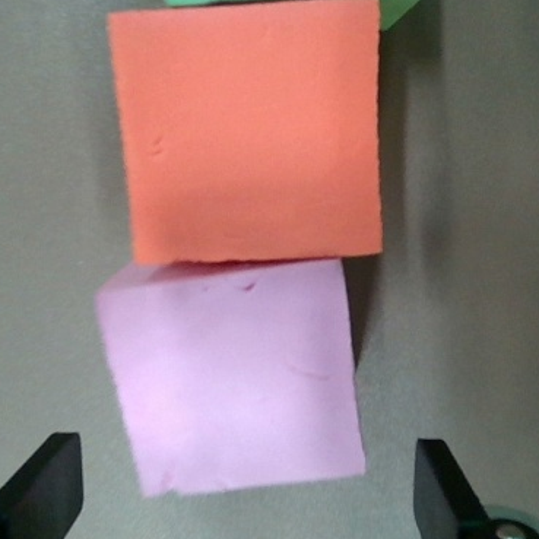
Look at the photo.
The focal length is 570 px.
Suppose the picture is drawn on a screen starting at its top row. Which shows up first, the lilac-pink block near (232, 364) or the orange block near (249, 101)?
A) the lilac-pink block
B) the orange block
B) the orange block
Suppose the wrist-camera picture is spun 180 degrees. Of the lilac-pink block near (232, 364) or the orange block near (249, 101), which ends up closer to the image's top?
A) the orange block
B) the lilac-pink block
B) the lilac-pink block
